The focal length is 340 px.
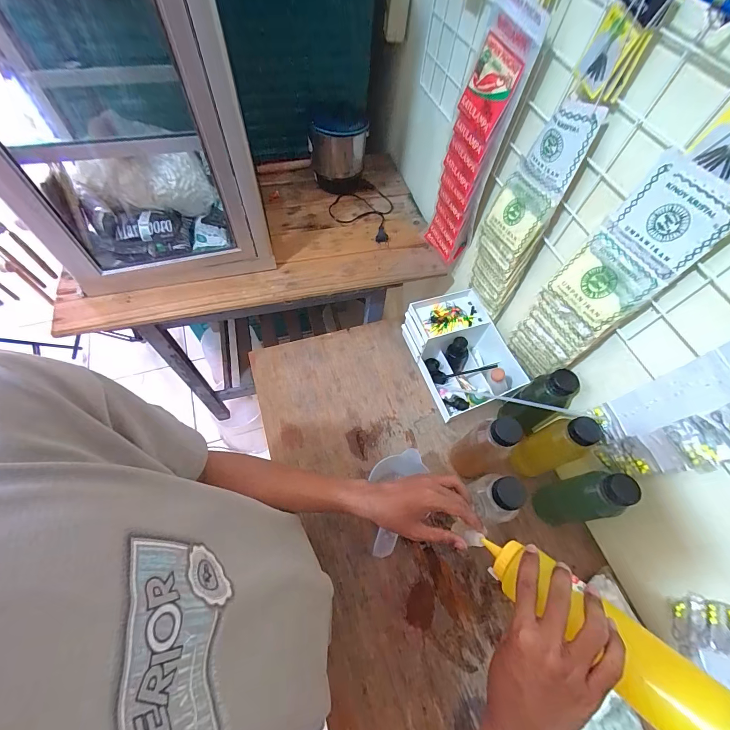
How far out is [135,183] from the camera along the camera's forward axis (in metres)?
0.649

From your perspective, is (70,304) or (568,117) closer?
(568,117)

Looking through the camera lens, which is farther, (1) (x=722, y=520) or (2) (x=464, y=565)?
(2) (x=464, y=565)

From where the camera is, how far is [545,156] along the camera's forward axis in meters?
0.437

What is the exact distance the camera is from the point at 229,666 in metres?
0.227

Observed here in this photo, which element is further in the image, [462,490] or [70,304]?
[70,304]

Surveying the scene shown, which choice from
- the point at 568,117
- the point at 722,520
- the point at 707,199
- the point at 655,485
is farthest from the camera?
the point at 655,485

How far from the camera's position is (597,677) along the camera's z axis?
273 mm

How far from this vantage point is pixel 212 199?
655 millimetres

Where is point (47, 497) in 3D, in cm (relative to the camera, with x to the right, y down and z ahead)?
(-16.1, 6.7, 17.5)

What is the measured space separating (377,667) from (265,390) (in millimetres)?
476

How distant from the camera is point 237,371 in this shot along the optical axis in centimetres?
119.3

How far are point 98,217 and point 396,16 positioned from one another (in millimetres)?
647

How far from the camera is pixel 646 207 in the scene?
350 millimetres

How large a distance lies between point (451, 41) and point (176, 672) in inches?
32.51

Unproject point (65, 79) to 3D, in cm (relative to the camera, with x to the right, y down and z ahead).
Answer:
(-49.4, -47.2, 56.8)

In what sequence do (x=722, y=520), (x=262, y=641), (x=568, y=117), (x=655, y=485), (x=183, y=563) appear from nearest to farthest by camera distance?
(x=183, y=563)
(x=262, y=641)
(x=568, y=117)
(x=722, y=520)
(x=655, y=485)

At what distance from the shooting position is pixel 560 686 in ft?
0.903

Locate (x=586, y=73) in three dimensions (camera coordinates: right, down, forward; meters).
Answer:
(0.242, -0.318, 0.376)

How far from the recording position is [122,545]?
0.192 meters

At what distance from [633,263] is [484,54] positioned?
35.0 cm

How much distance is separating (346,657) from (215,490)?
0.382 metres

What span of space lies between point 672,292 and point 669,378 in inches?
3.77
